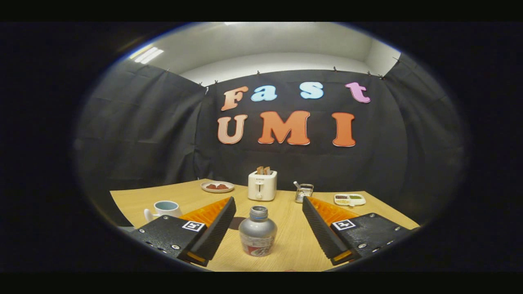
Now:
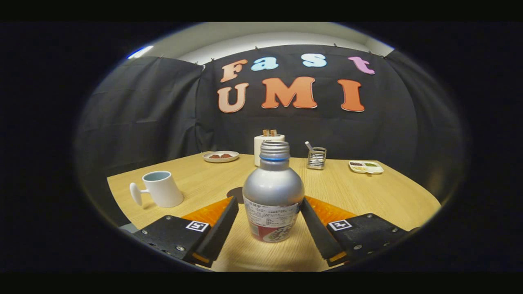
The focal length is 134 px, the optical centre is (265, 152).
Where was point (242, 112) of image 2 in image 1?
[239, 145]
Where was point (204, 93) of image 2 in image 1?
[204, 119]
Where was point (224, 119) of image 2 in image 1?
[222, 150]
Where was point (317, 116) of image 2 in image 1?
[309, 152]
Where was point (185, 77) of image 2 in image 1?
[188, 100]
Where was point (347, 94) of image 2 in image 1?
[340, 128]
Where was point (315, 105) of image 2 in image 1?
[308, 142]
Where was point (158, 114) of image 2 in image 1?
[160, 137]
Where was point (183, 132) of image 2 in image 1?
[182, 157]
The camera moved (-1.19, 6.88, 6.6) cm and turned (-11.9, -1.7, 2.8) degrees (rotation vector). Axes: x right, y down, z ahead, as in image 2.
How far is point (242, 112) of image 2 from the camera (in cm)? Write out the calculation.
Match in image 1: (239, 145)
Lens distortion: too large to triangulate
Estimated depth ≈ 99.1 cm
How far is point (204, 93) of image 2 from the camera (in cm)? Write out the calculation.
Match in image 1: (204, 119)
Lens distortion: too large to triangulate
Estimated depth ≈ 103.7 cm
